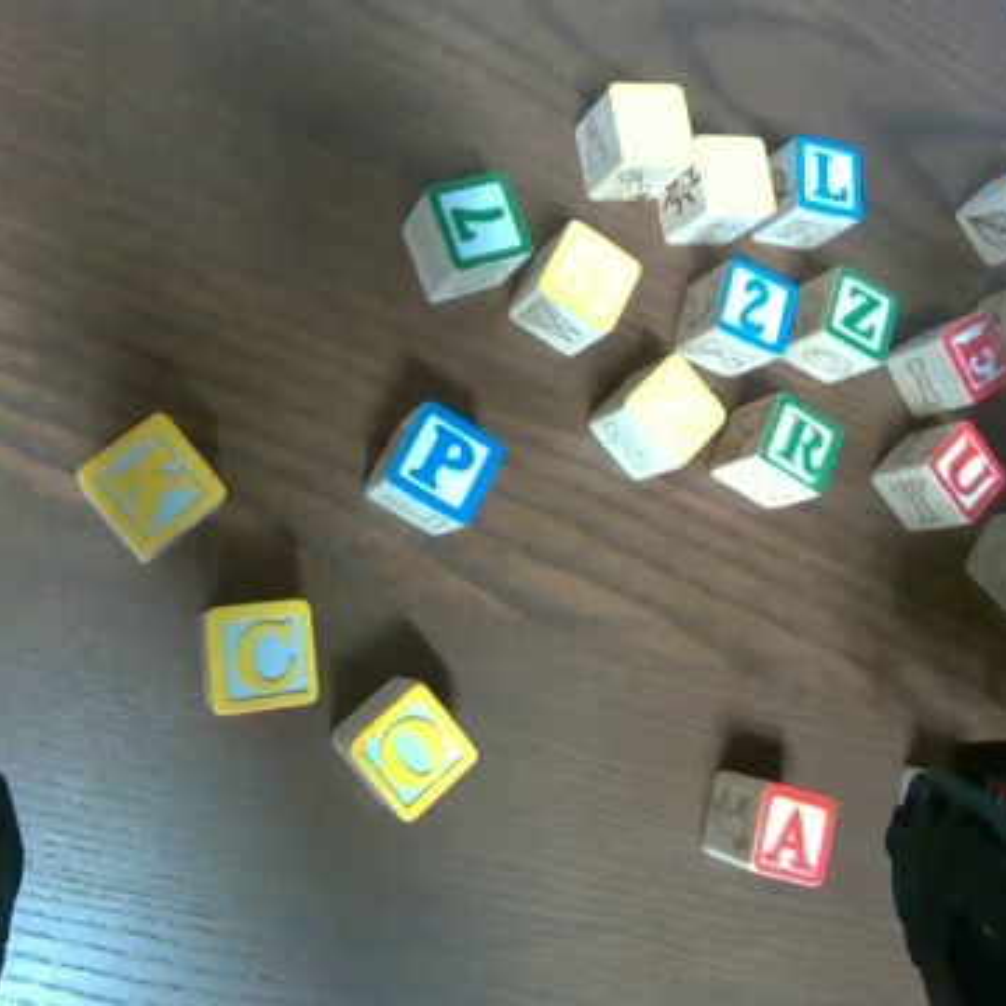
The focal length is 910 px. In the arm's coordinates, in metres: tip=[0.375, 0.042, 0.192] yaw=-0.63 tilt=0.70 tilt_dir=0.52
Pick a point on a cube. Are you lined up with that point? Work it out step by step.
Cube: at (152, 487)
Going straight down, the gripper lands at: (246, 720)
Offset right in the picture ≈ -0.029 m
Offset up in the picture ≈ 0.063 m
Picture right, in the arm's axes = (cos(yaw), sin(yaw)) = (cos(-0.63), sin(-0.63)) = (0.808, -0.589)
Picture up, in the arm's axes = (-sin(yaw), cos(yaw)) = (0.589, 0.808)
Move = offset right × picture right + offset up × picture up = -0.029 × (0.808, -0.589) + 0.063 × (0.589, 0.808) = (0.014, 0.068) m
Goal = tip + move = (0.375, 0.042) + (0.014, 0.068) = (0.389, 0.110) m
Length of the move = √(0.014² + 0.068²) = 0.069 m
Lined up (within 0.02 m)? 0.069 ≥ 0.02, so no
